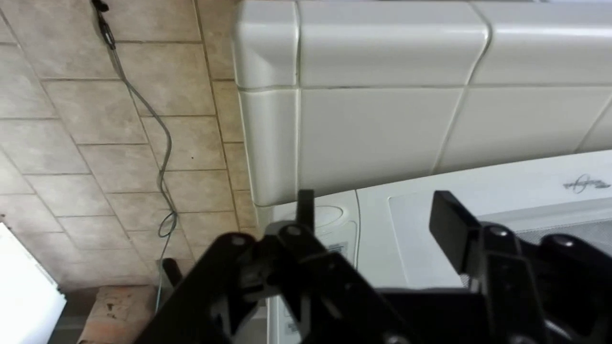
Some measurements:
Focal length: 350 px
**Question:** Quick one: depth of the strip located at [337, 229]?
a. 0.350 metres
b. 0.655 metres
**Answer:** a

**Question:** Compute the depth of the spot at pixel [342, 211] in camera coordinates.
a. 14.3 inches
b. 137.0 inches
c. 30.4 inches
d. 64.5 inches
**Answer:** a

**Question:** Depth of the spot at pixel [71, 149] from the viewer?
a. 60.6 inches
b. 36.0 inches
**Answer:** a

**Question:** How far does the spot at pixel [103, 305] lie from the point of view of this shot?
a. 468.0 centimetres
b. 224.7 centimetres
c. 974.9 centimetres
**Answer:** b

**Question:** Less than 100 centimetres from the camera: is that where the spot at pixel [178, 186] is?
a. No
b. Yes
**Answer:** a

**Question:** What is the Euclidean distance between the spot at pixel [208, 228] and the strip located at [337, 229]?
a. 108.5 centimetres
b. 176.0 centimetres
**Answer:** b

